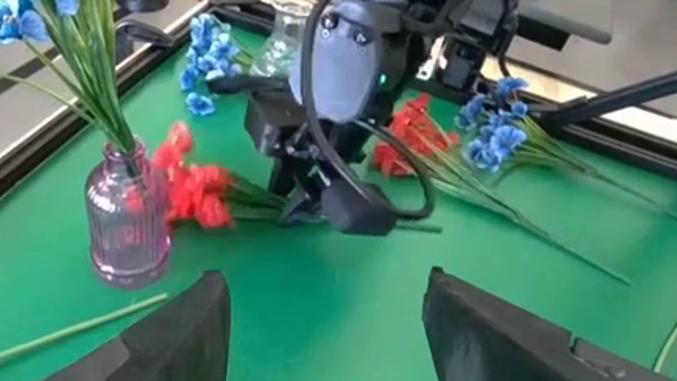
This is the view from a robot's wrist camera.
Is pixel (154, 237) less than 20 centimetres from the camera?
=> No
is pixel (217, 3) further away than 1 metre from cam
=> No
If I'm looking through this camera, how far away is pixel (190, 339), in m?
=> The distance between the lens and pixel (190, 339) is 0.072 metres.
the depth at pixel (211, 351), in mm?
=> Pixel (211, 351) lies at roughly 84 millimetres from the camera.
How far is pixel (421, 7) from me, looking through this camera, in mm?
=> Pixel (421, 7) is at a depth of 360 millimetres.
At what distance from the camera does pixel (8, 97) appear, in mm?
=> Pixel (8, 97) appears at a camera distance of 1784 millimetres.
